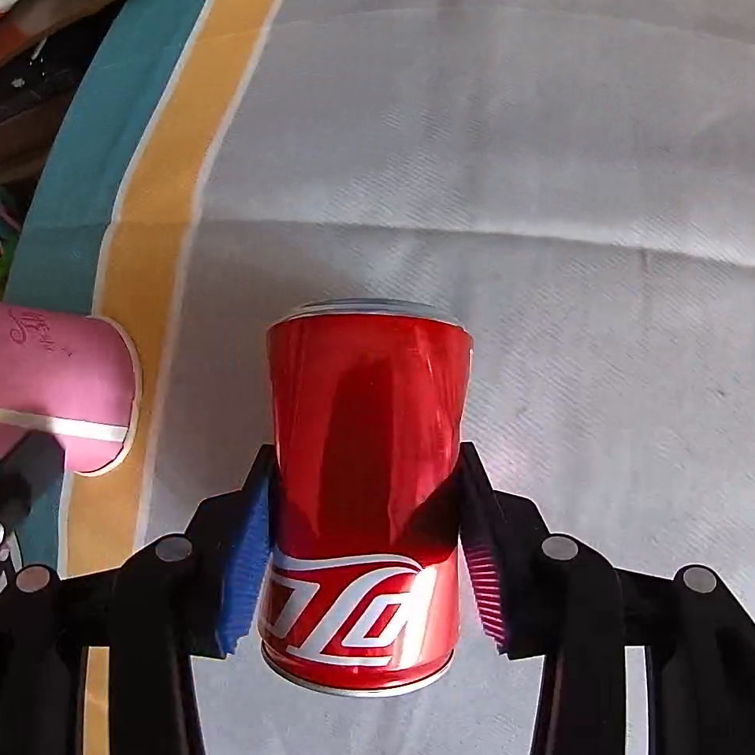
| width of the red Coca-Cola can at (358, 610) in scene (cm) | 4.1 |
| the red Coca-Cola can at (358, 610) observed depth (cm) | 9.3 |
